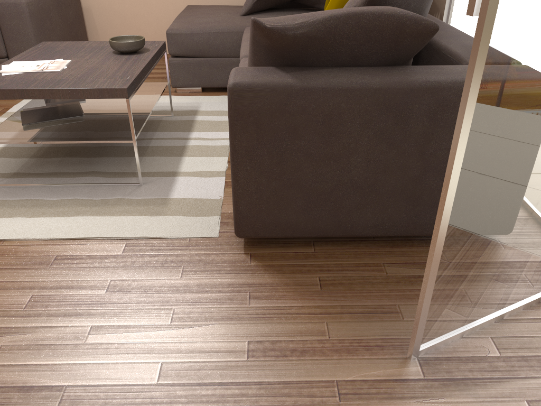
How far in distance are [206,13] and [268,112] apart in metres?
2.77

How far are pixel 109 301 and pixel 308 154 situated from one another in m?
0.97

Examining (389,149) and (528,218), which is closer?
(528,218)

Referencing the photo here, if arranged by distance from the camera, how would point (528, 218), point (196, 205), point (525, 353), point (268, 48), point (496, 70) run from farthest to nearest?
point (196, 205) > point (268, 48) > point (525, 353) > point (528, 218) > point (496, 70)

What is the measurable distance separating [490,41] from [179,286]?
1.39m

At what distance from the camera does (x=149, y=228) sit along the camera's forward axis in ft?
7.41

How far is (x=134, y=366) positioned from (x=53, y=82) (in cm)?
159

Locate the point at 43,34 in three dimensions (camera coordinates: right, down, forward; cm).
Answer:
(-193, -144, 399)

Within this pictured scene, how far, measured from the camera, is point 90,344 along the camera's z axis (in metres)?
1.63

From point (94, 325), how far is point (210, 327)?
424mm

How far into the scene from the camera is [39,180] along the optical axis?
267 centimetres

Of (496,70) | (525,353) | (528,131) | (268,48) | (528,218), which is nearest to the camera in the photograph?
(496,70)

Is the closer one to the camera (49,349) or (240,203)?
(49,349)

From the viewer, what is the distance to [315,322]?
1.72 meters

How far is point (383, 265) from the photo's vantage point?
201 centimetres

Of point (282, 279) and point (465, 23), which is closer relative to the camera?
point (282, 279)

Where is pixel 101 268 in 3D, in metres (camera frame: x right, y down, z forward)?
(-0.72, 0.28, 2.00)

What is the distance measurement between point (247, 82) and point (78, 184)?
1358 millimetres

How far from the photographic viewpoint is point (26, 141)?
2490 millimetres

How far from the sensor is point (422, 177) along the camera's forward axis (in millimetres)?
1931

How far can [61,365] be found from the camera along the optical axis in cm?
156

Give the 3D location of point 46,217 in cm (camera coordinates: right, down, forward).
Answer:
(-112, 7, 233)

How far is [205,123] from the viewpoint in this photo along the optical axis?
3.44 meters
